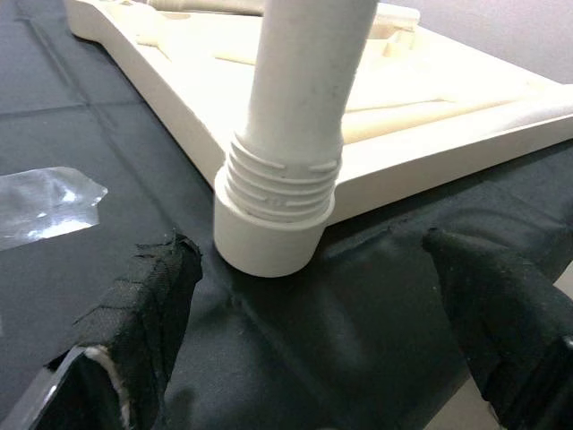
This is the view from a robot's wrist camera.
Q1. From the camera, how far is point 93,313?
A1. Maybe 2.5 inches.

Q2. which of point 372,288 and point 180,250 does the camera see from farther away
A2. The more distant is point 372,288.

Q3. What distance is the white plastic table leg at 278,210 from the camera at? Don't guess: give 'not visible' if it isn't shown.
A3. I'd estimate 5.5 inches.

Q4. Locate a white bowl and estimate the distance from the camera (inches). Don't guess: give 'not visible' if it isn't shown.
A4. not visible

